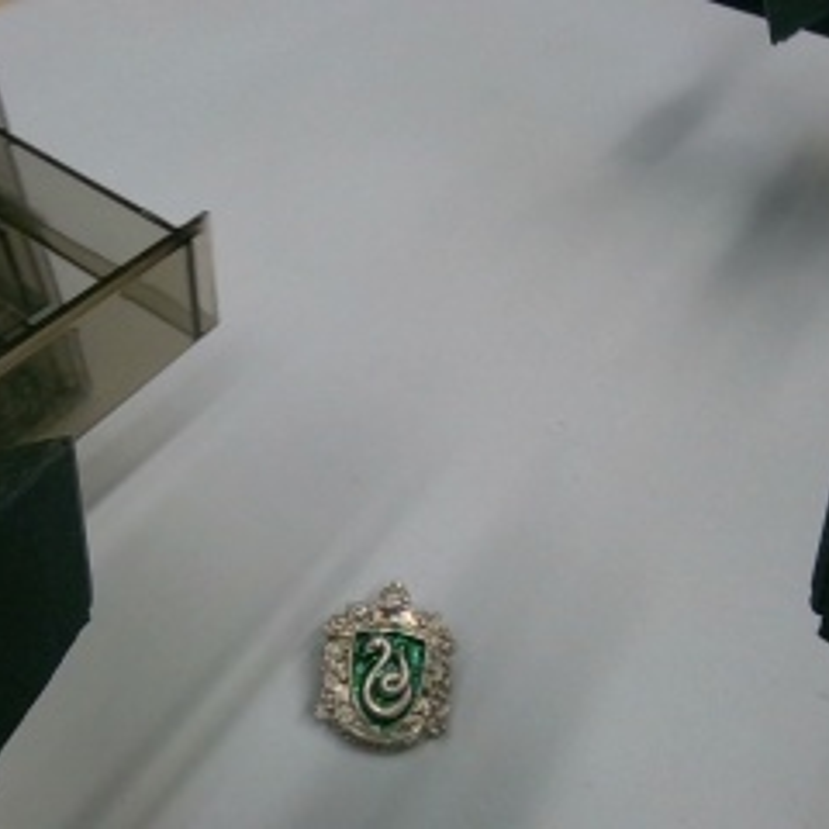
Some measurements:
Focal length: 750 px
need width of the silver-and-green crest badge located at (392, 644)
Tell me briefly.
1.2 in or so.
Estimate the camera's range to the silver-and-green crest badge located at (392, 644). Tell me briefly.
7.3 in.
